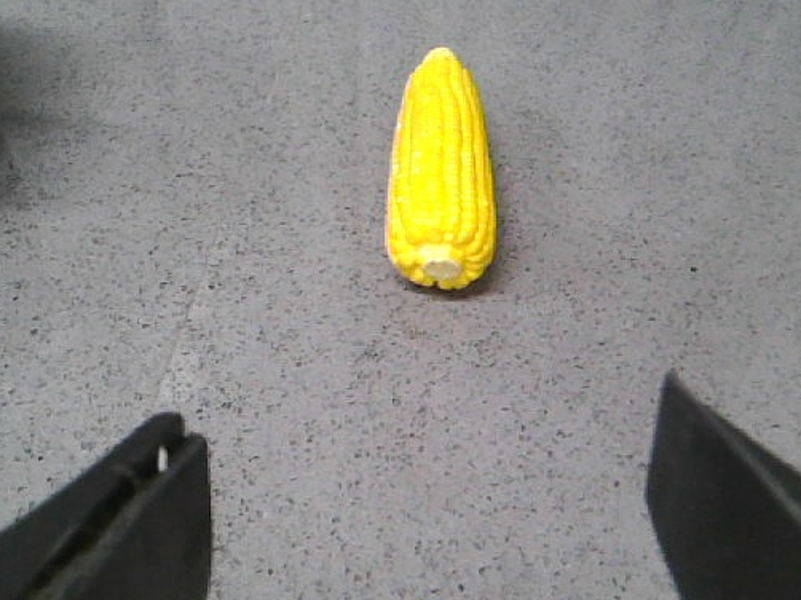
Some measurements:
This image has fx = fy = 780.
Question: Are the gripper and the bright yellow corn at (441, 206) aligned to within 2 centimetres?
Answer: no

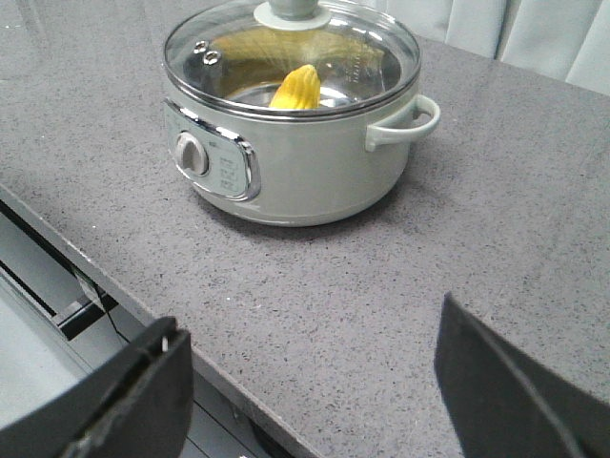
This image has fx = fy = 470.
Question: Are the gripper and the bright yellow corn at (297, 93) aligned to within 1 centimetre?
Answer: no

